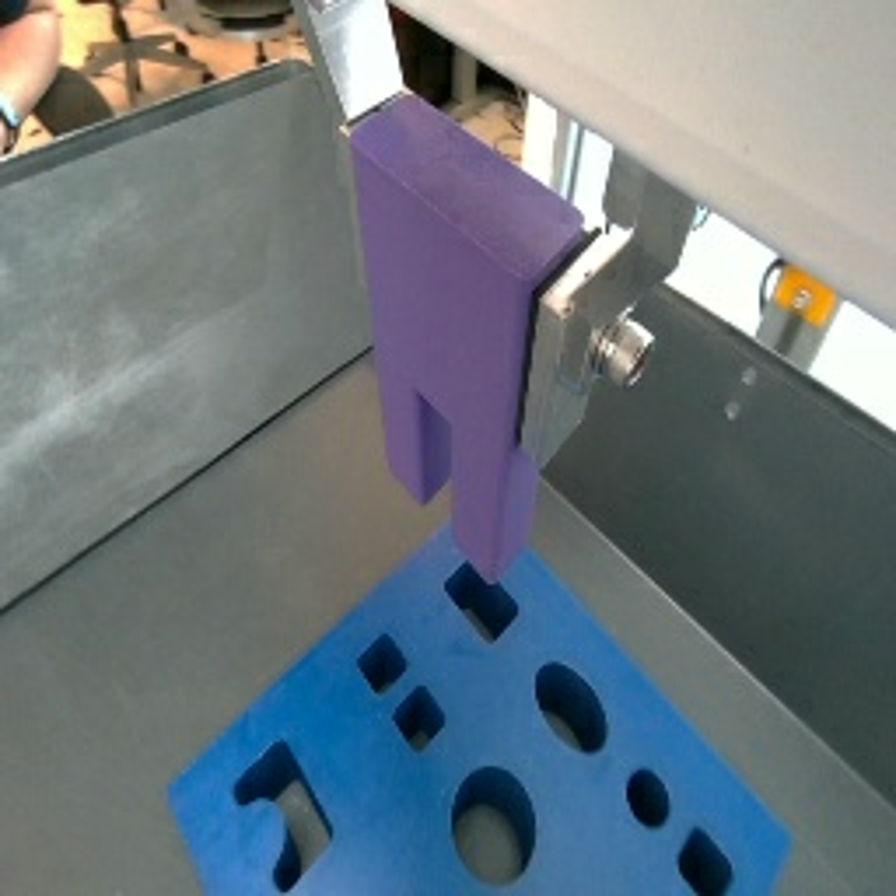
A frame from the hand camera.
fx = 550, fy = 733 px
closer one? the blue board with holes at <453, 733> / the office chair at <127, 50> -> The blue board with holes
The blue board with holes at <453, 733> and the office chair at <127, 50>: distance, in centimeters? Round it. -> Around 275 centimetres
